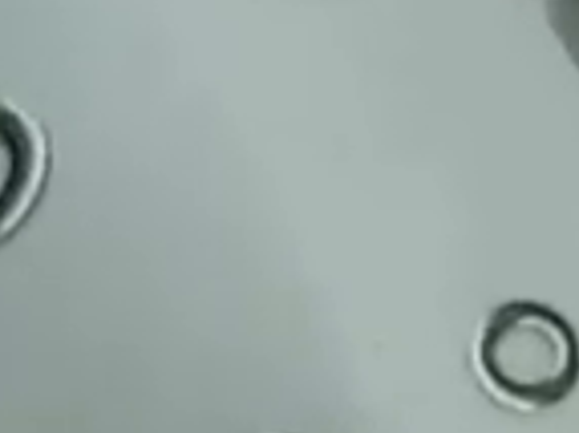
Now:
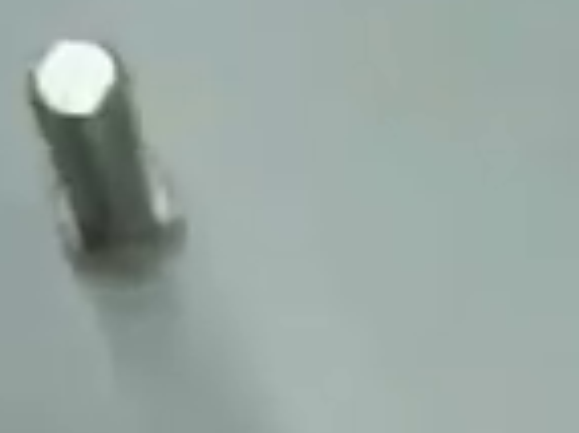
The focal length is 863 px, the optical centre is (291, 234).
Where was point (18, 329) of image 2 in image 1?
[531, 135]
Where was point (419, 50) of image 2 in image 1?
out of view
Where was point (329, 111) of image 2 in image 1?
out of view
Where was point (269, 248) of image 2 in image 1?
out of view
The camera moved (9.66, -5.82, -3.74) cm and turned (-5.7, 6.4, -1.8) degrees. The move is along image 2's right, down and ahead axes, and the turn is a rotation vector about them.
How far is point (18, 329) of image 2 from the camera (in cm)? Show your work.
In image 1: (531, 135)
Lens distortion: too large to triangulate
Depth ≈ 20.3 cm
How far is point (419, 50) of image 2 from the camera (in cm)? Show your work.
In image 1: out of view, so can't triangulate
Depth ≈ 24.2 cm
